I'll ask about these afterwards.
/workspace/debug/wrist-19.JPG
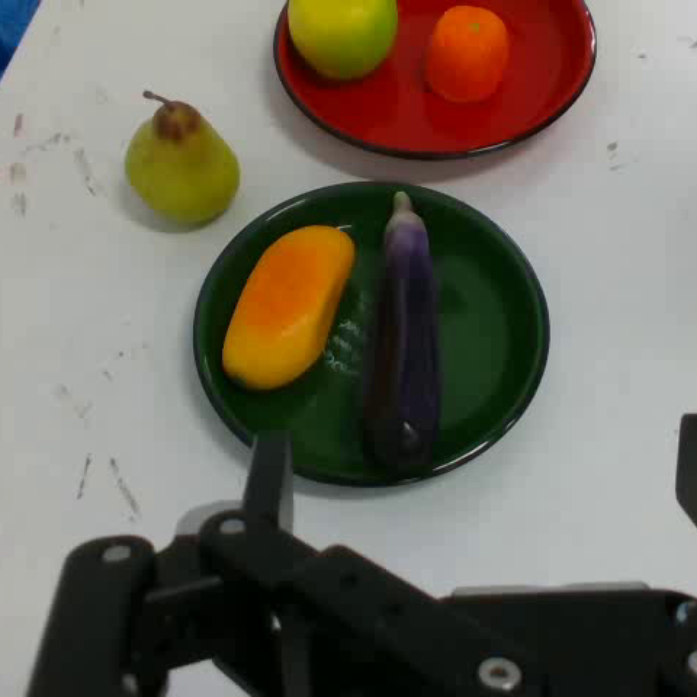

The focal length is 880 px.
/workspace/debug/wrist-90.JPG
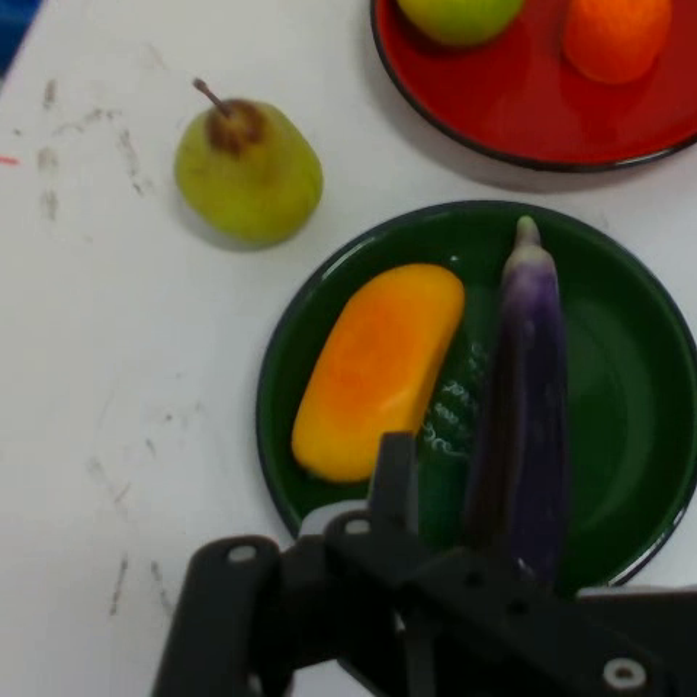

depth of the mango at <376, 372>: 420 millimetres
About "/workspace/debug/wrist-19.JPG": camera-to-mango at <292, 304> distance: 535 millimetres
